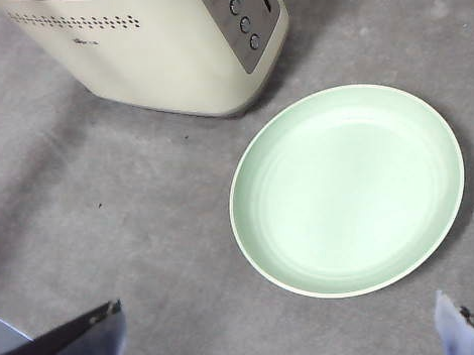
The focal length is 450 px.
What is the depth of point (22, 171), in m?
0.56
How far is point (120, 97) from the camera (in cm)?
51.1
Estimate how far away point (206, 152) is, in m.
0.48
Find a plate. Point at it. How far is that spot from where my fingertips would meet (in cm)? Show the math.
Where the fingertips would meet: pixel (285, 312), depth ≈ 13.4 cm
Plate: pixel (348, 188), depth ≈ 39.5 cm
Forward = object depth − fingertip depth = 39.5 − 13.4 = 26.1 cm
Right of the fingertips ≈ 5.5 cm
Down from the fingertips ≈ -5.8 cm
Total distance = √(forward² + right² + down²) = √(26.1² + 5.5² + (-5.8)²) = 27.3 cm
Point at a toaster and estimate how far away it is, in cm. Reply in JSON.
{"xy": [187, 48], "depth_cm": 38.2}
